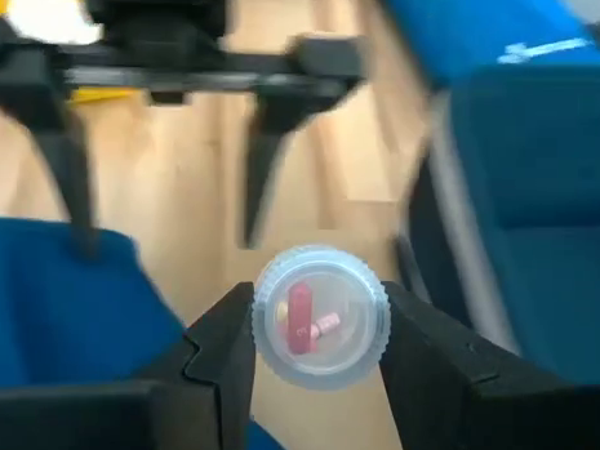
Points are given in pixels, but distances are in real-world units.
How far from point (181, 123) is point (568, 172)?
0.941ft

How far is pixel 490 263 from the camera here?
16.5cm

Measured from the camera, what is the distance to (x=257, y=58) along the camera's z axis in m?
0.188

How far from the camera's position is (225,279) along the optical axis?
0.272 m

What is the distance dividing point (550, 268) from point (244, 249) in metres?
0.231

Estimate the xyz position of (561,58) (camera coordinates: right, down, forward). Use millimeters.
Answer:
(220, -140, 358)

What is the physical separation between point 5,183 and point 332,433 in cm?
26.6

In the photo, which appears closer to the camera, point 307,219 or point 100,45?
point 100,45

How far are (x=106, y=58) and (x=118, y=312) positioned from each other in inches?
4.25

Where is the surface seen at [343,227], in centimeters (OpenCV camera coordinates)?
(3.2, 0.2, 31.1)

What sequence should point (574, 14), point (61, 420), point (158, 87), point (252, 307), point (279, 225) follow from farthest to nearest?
point (574, 14)
point (279, 225)
point (158, 87)
point (252, 307)
point (61, 420)

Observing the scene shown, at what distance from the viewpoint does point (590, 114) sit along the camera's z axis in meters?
0.263

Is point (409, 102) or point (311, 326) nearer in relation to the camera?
point (311, 326)

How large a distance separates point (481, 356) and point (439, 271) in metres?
0.163

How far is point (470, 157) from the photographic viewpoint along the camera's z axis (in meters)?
0.188

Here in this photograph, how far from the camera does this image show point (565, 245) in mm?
336

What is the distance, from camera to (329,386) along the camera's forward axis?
0.094 m

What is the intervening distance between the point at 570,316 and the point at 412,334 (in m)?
0.286

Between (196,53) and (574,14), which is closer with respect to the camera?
(196,53)

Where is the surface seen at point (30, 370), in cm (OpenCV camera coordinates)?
(-9.5, 5.1, 14.1)

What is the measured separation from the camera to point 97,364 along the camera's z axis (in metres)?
0.151

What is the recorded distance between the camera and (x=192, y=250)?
0.278 m

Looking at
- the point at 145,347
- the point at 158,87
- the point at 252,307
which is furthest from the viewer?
the point at 158,87
